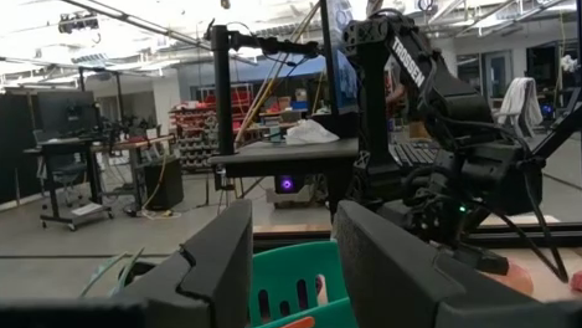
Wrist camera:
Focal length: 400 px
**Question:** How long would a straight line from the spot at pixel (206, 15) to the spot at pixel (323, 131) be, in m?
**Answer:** 4.084 m.

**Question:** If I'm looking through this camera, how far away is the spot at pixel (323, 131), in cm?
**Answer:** 138.2 cm.

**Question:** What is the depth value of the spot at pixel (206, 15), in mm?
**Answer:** 4884 mm.

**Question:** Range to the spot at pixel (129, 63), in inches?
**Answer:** 197.9 in.

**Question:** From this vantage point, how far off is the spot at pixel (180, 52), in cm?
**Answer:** 509.6 cm.

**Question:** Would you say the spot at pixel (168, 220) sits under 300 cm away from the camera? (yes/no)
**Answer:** No.

